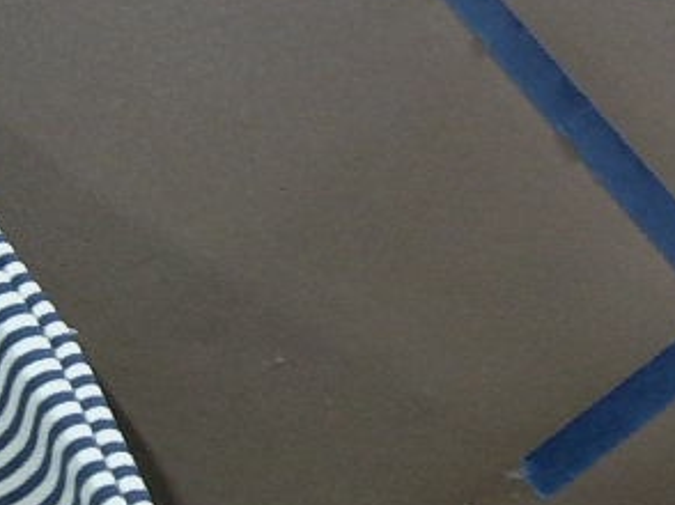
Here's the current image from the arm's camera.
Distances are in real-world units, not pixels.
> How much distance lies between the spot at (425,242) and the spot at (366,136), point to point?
About 29 mm.
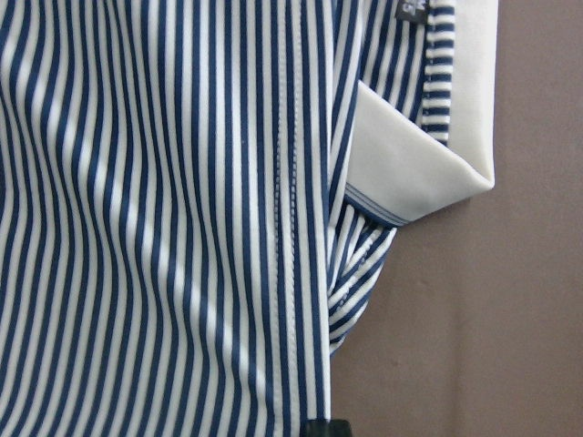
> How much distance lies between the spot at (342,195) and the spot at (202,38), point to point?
About 81 mm.
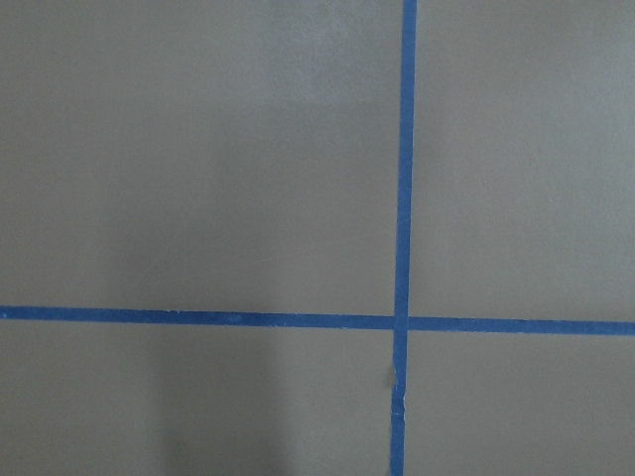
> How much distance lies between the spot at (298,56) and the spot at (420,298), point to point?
About 200 mm.
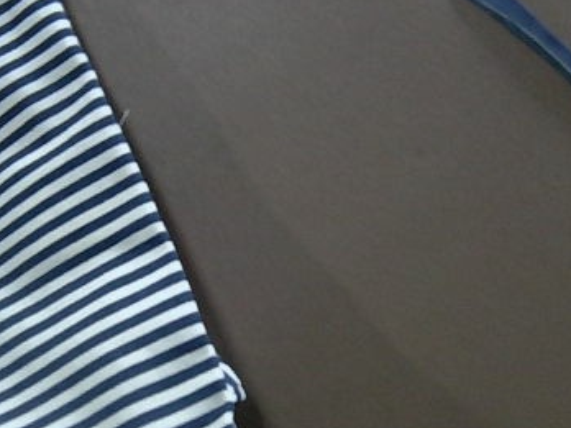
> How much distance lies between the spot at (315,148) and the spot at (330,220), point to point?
About 22 mm.
